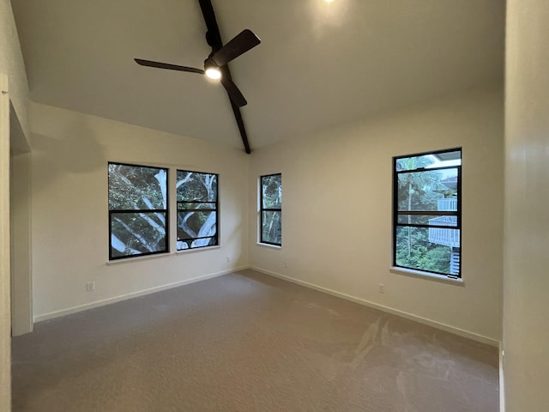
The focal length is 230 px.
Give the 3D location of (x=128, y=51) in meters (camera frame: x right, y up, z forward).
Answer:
(-1.79, 1.90, 2.82)

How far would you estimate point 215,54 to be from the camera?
2213mm

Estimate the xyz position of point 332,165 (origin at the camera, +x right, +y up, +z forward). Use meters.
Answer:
(0.98, 0.69, 3.89)

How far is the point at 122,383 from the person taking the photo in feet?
6.48

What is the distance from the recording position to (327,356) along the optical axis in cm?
232

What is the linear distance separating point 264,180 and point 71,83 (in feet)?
11.4

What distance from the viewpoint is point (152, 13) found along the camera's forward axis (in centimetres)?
255

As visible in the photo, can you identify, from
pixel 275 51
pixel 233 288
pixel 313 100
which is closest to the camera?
pixel 275 51

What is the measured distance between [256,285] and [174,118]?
332 cm

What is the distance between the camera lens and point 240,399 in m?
1.82

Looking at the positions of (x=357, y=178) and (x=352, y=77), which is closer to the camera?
(x=352, y=77)

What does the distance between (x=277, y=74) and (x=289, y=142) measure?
1452 mm

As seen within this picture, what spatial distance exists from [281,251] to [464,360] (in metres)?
3.09

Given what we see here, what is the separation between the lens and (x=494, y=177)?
2500 mm

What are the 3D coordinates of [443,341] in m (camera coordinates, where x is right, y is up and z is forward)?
(1.90, -1.52, 2.59)

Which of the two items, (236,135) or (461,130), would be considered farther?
(236,135)

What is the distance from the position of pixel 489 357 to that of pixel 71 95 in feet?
18.9

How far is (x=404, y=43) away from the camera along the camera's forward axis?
96.7 inches

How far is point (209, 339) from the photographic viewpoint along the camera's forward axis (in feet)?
8.55

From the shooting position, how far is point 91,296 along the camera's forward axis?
3.38 metres

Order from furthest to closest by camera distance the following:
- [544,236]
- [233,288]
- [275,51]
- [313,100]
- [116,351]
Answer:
[233,288] > [313,100] > [275,51] > [116,351] > [544,236]

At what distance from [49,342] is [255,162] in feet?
14.0

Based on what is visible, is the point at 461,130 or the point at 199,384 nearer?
the point at 199,384
